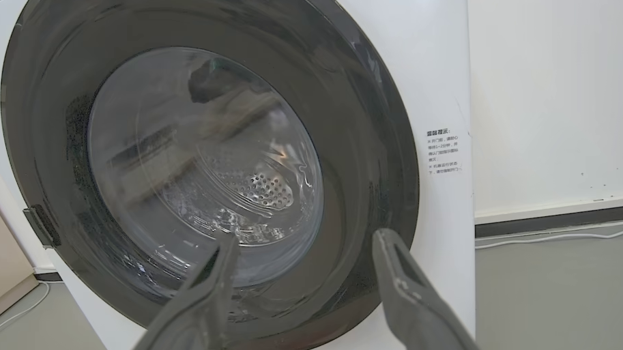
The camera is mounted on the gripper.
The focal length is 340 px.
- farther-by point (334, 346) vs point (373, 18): 15.1 cm
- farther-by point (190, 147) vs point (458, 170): 8.6 cm
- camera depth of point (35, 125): 39.0 cm
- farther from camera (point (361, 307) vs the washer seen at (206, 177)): The washer seen at (206, 177)
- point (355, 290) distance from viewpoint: 37.7 cm
